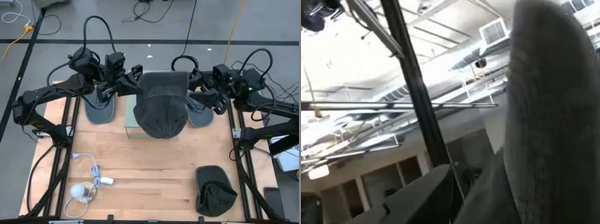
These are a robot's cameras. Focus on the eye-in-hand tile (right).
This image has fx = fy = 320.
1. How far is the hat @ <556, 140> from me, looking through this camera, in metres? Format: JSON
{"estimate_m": 0.087}
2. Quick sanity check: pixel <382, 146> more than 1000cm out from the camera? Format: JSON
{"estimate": false}
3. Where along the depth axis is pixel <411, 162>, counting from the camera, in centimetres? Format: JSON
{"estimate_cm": 572.0}
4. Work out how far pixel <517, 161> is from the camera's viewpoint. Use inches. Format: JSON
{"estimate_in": 3.6}
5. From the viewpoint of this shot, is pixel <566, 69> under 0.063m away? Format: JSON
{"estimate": false}
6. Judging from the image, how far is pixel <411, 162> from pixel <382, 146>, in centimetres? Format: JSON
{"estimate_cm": 59.0}
